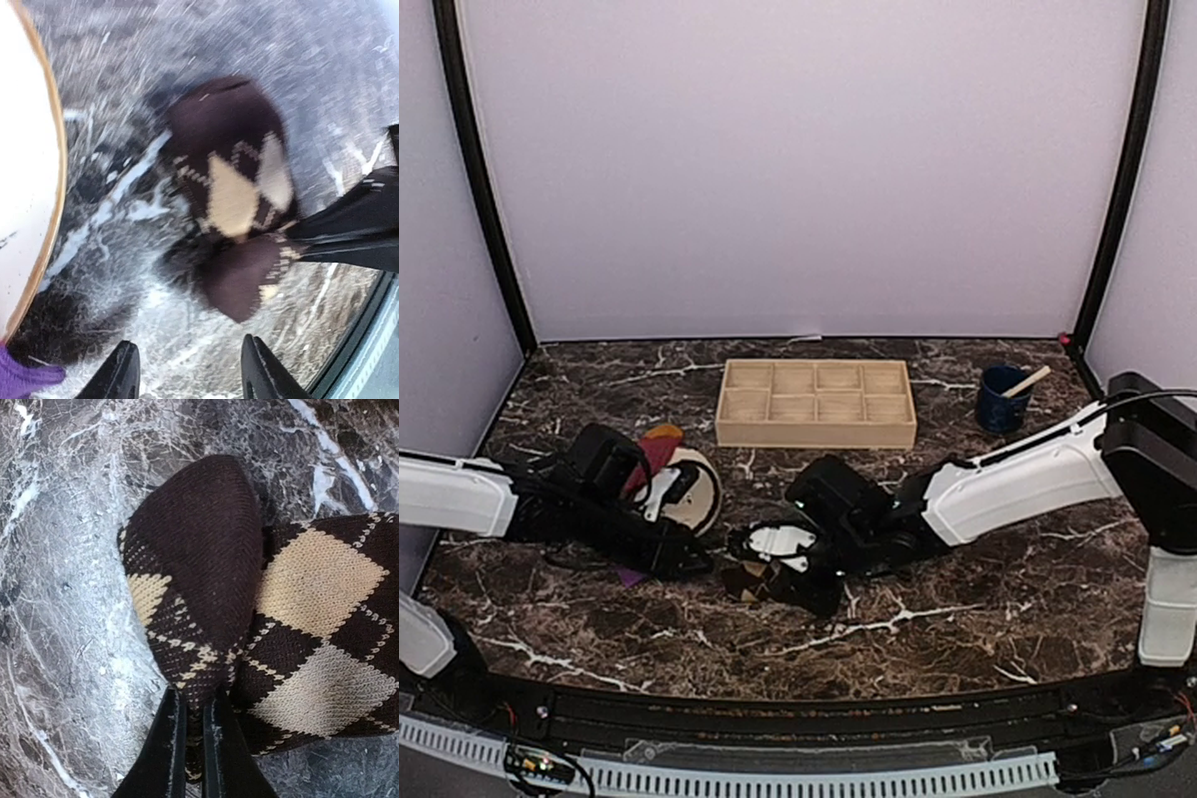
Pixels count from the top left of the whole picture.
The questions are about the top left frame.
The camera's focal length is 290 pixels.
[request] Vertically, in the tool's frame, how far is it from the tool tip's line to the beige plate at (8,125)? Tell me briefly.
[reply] Roughly 7cm up.
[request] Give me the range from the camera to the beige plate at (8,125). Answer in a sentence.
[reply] Its depth is about 8cm.
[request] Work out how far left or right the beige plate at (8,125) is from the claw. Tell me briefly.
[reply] For the beige plate at (8,125): 6cm left.
